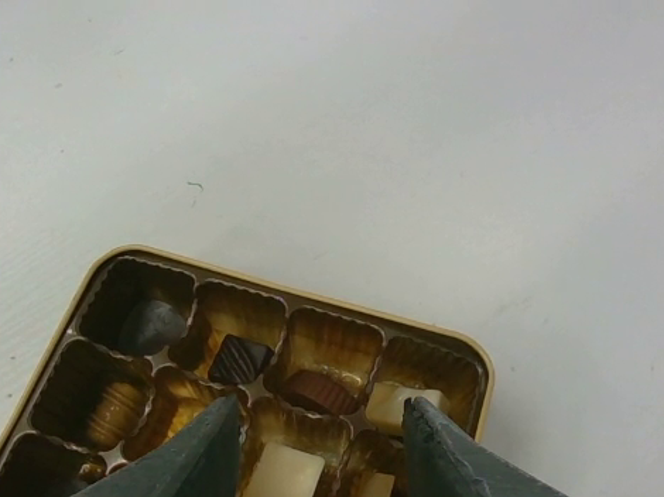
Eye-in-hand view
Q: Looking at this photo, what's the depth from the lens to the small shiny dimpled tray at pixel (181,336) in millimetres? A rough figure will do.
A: ~264 millimetres
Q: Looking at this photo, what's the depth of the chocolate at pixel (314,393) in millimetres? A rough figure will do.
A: ~266 millimetres
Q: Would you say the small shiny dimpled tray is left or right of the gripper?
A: Left
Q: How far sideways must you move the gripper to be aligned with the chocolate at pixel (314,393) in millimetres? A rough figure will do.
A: Left: 4 millimetres
